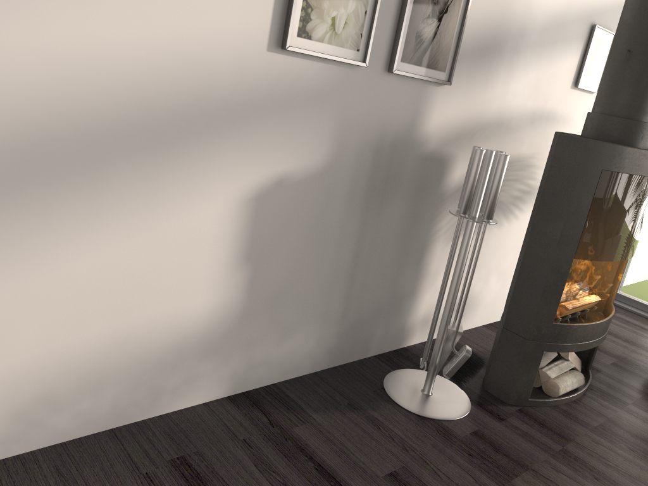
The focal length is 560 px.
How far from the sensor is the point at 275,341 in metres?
2.32

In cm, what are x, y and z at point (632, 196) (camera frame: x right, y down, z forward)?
(133, -11, 242)

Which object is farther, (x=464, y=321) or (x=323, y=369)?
(x=464, y=321)

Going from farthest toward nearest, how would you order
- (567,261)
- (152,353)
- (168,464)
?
(567,261) → (152,353) → (168,464)

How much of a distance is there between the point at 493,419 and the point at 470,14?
1.77 meters

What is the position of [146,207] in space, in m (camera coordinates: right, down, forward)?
(-0.56, -0.04, 1.75)

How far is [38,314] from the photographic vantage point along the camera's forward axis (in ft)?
5.38

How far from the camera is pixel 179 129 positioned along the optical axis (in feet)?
5.72

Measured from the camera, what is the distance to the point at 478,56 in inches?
102

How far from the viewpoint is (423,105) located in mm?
2448

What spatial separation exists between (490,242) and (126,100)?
88.5 inches

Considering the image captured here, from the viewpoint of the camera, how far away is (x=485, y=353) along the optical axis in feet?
10.1

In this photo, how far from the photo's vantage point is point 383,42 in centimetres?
218

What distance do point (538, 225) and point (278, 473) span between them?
4.85 feet

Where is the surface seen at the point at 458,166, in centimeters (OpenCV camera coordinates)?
(66, -27, 276)

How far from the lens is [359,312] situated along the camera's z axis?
2.62m

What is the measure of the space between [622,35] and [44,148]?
2.33m

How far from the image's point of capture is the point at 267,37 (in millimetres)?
1841

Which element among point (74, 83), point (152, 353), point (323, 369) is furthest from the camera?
point (323, 369)

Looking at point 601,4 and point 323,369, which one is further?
point 601,4

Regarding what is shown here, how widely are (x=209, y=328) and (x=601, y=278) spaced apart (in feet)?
6.31

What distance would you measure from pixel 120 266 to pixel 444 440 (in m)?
1.41

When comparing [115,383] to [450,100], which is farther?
[450,100]
